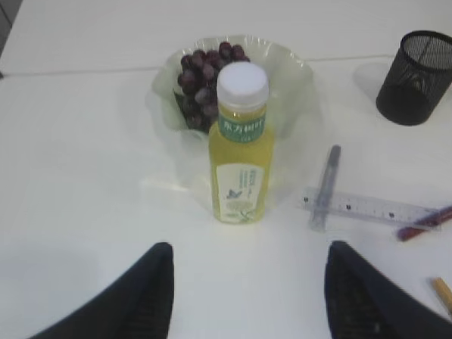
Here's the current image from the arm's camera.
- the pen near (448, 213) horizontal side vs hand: right
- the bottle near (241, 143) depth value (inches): 13
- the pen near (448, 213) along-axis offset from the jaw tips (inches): 12
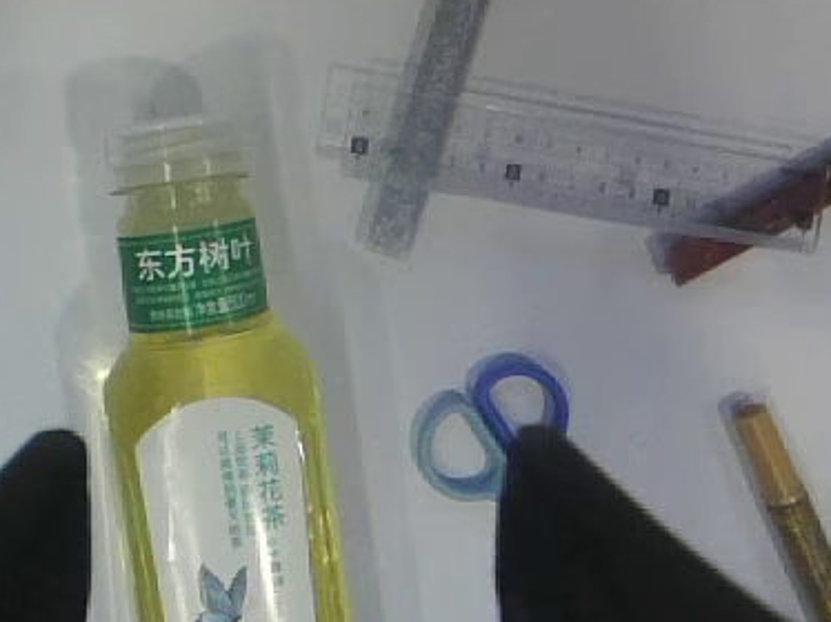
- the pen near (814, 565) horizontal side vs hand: right
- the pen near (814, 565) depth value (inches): 14
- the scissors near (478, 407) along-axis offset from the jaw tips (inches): 8
